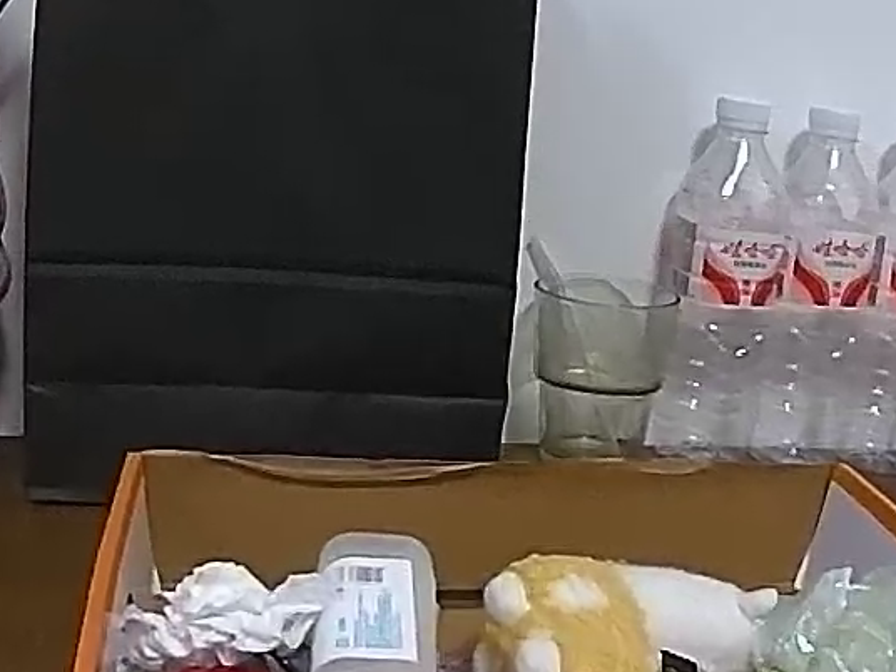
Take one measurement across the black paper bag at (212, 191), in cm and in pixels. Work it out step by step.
True size ≈ 25.1 cm
Endpoints: (28, 182), (520, 207)
Size in pixels = √((520 - 28)² + (207 - 182)²) = 493 px
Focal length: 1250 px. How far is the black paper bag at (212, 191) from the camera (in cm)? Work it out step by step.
Depth = focal length × true size / size in pixels = 1250 × 25.1 / 493 = 63.6 cm
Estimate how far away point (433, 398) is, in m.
0.66
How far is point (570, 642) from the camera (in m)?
0.44
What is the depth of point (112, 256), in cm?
61.9
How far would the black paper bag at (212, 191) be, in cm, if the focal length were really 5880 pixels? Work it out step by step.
Depth = focal length × true size / size in pixels = 5880 × 25.1 / 493 = 299.4 cm
